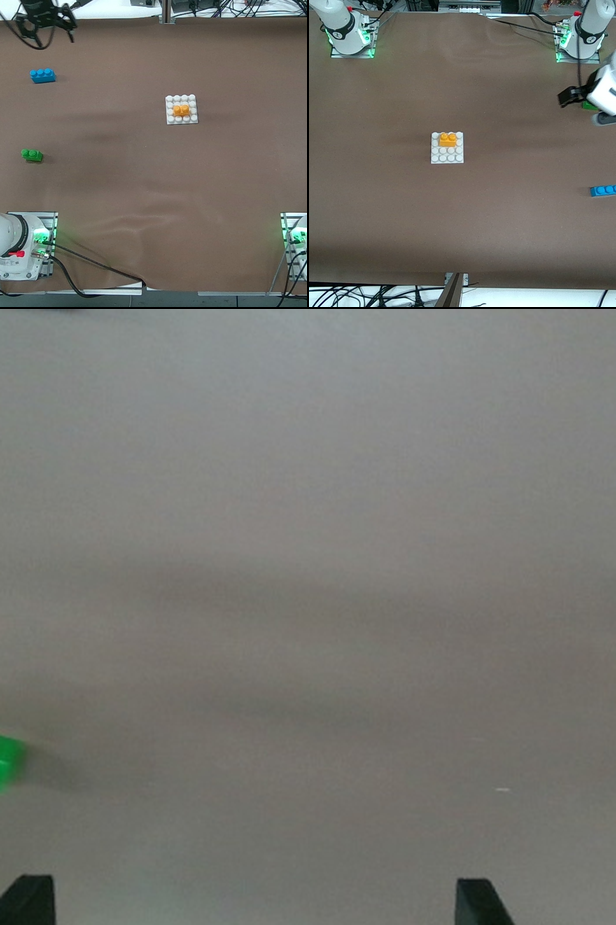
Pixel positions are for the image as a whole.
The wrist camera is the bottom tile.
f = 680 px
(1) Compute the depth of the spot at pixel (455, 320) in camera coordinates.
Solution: Approximately 48.7 cm.
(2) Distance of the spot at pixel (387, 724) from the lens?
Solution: It's about 57.1 cm away.
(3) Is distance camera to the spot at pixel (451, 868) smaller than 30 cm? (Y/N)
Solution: N
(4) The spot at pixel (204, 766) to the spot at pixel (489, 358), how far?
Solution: It's about 39.2 cm.
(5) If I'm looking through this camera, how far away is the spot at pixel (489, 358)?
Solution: Close to 49.5 cm.
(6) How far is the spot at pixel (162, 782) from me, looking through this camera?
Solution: 57.6 cm.
